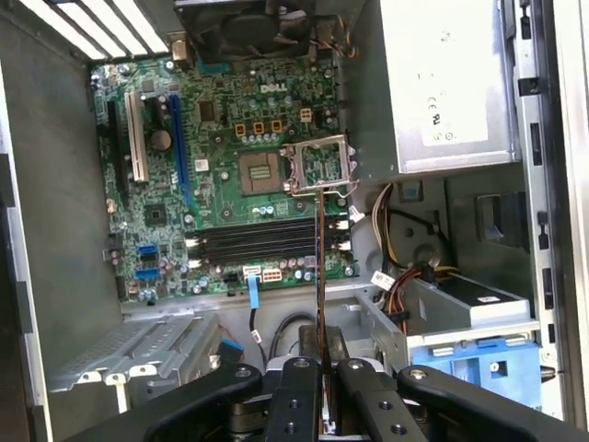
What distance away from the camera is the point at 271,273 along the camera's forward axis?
36.5cm

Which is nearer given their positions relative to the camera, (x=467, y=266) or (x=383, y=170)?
(x=383, y=170)

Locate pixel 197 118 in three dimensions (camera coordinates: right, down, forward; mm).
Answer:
(-99, -108, 367)

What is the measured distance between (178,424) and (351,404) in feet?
0.15

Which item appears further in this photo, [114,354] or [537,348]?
[114,354]

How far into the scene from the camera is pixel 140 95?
0.36 meters

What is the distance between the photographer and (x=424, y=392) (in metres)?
0.10

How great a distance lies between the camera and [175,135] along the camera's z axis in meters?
0.36

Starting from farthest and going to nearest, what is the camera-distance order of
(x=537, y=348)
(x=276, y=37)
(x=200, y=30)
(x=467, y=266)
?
(x=467, y=266) > (x=276, y=37) > (x=200, y=30) > (x=537, y=348)

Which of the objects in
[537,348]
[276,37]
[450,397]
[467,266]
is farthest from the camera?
[467,266]

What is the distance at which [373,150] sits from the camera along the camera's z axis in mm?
288

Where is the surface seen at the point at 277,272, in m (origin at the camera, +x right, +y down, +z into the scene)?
(-0.018, 0.047, 0.364)

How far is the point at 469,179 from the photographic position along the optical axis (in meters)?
0.33

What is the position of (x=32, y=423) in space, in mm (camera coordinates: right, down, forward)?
(-160, 121, 220)

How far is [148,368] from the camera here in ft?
0.76

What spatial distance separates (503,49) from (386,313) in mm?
239

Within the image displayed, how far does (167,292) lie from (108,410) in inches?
4.60

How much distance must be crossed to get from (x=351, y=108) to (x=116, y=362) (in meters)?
0.29

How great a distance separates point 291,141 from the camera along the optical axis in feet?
1.21

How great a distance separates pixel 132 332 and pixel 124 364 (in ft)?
0.31

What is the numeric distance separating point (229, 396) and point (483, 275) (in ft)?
0.92

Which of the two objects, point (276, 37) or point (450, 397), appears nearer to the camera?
point (450, 397)

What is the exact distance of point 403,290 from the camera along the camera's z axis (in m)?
0.36
